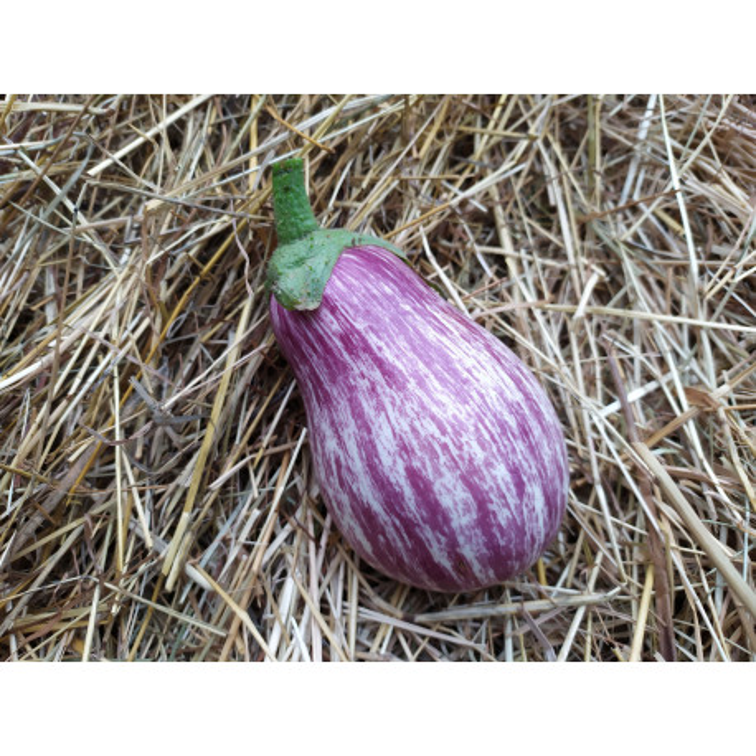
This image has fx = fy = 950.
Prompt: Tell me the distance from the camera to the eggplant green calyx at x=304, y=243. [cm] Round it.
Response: 36 centimeters.

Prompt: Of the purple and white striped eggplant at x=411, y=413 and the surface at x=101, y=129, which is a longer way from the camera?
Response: The more distant is the surface at x=101, y=129.

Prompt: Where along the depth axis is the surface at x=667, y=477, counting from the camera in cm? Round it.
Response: The surface at x=667, y=477 sits about 38 centimeters away.

